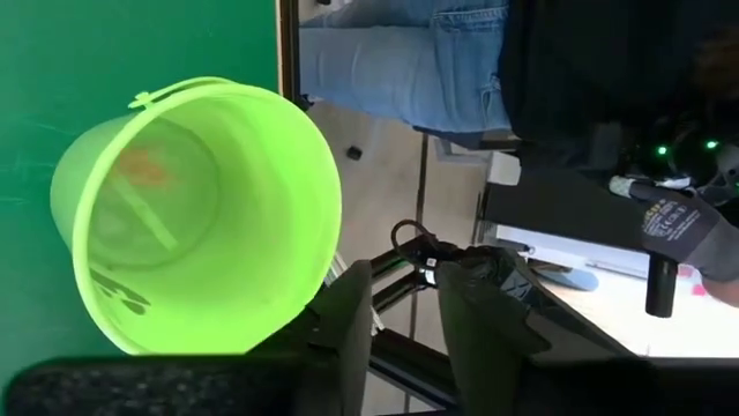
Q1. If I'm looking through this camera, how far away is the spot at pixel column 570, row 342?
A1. 0.06 m.

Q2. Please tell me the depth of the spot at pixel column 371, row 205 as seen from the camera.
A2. 1.80 m.

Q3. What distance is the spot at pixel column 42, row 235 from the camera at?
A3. 0.22 m.

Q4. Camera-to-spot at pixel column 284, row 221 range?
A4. 0.26 m.

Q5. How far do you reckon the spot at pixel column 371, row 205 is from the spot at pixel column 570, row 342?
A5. 1.74 m.

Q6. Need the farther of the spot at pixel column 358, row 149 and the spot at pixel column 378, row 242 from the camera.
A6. The spot at pixel column 378, row 242.

